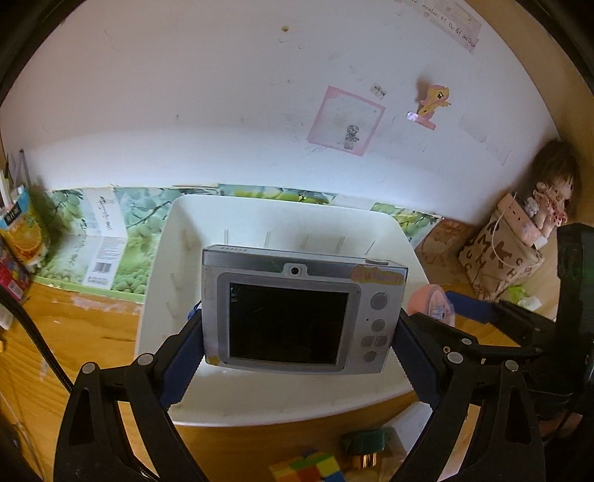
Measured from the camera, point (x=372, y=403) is 151 mm away.
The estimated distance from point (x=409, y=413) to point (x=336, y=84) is 372 mm.
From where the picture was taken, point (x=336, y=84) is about 187 mm away.
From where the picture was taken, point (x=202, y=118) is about 194 mm away.
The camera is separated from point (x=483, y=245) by 379 mm.
